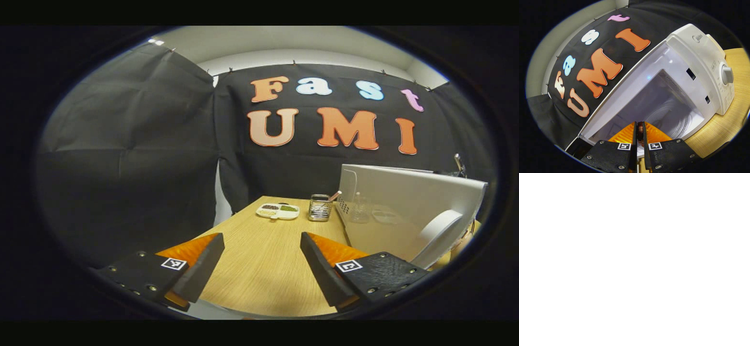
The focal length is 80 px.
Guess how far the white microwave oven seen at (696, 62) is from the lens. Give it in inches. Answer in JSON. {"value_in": 2.9}
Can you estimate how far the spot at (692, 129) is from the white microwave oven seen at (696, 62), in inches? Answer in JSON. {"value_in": 7.2}
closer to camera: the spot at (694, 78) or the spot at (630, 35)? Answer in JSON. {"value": "spot at (694, 78)"}
